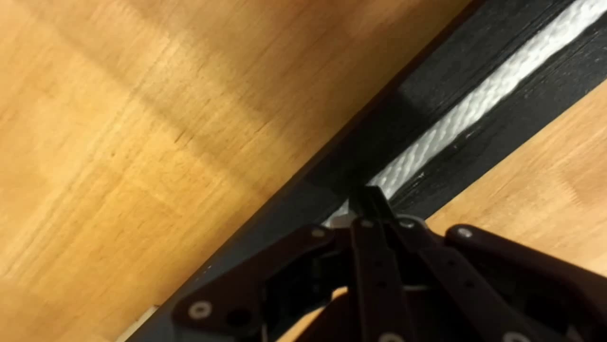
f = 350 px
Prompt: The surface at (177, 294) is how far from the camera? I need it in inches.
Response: About 8.7 in from the camera.

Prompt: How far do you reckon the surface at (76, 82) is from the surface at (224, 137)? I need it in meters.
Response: Somewhere around 0.093 m.

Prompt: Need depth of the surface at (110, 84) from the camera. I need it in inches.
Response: Around 8.4 in.

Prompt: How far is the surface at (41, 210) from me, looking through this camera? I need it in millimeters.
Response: 251 mm, roughly.

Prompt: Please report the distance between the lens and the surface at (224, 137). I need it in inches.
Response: Its depth is about 9.0 in.

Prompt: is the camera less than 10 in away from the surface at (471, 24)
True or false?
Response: True

